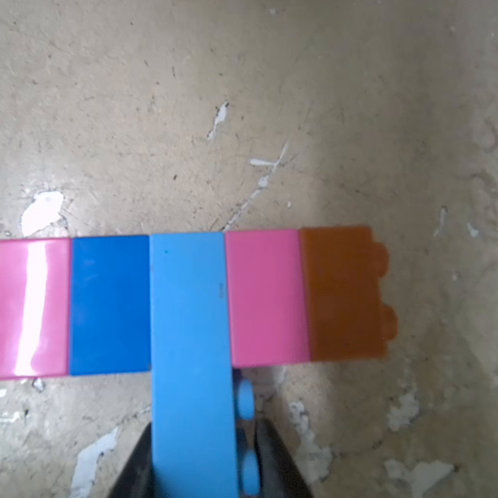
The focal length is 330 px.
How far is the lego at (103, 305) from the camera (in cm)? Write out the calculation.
Actual size: about 1.9 cm
Opposite edges: (70, 305), (149, 305)
Size in the image = 149 - 70 = 79 px
Depth = focal length * actual size / size in the image = 330 * 1.9 / 79 = 7.9 cm
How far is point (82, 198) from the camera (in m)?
0.117
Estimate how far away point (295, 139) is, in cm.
12.5
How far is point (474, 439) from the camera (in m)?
0.108
